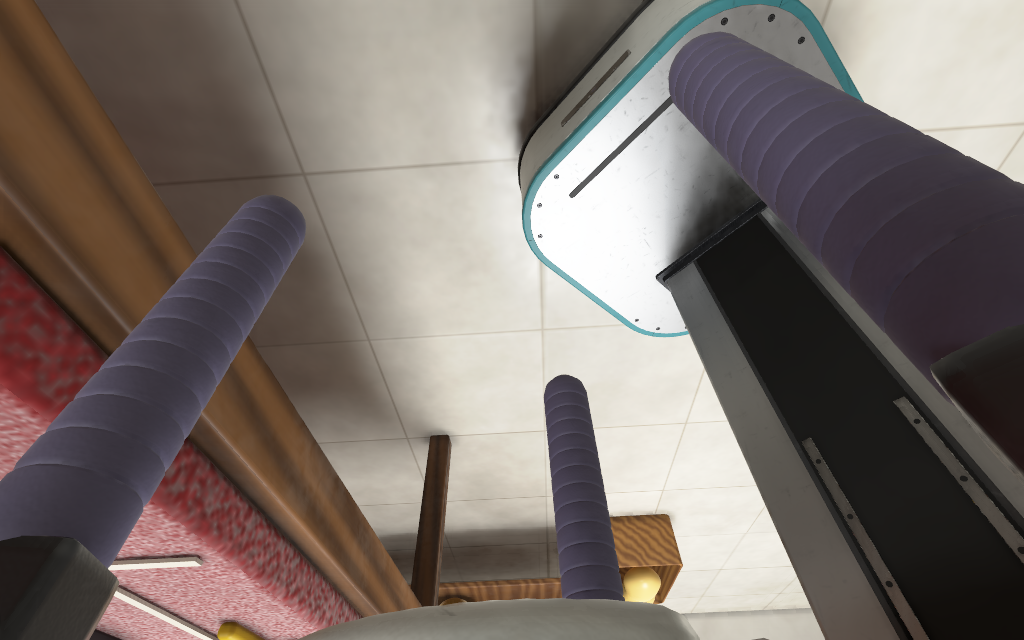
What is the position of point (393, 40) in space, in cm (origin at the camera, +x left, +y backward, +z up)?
(20.9, -79.2, 49.3)

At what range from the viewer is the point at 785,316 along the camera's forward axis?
1.977ft

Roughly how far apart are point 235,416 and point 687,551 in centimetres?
263.2

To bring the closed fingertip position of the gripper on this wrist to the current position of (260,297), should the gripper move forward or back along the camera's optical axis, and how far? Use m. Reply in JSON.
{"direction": "back", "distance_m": 0.038}

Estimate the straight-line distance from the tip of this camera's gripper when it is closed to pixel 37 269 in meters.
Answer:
0.257

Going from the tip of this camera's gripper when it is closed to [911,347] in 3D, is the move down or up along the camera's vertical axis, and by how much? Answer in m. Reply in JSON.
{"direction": "down", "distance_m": 0.025}

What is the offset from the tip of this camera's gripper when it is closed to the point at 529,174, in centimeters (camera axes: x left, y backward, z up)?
(-3.0, -60.6, 21.9)

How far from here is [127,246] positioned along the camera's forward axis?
259 millimetres

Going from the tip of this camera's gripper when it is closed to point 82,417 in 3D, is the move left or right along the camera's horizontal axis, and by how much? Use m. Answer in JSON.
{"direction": "left", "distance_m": 0.063}

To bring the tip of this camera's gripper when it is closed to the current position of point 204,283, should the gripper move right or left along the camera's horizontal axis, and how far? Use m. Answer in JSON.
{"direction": "left", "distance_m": 0.062}

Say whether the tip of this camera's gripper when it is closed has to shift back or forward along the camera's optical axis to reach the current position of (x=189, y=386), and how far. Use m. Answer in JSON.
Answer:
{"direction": "back", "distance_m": 0.060}

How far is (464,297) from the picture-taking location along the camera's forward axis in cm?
119.0

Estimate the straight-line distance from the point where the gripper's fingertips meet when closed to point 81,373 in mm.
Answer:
266

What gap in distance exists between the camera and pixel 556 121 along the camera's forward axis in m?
0.753

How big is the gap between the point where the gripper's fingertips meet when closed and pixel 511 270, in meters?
1.000

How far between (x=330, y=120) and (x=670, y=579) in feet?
7.560

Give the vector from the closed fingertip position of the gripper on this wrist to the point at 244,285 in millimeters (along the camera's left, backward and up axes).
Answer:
(57, 43, -15)

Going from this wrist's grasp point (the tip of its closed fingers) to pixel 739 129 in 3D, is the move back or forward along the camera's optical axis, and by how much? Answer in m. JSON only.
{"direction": "back", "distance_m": 0.068}

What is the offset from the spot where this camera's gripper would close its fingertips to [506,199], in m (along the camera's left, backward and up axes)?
(0.012, -0.863, 0.246)

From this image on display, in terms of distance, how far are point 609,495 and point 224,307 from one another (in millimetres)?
2075
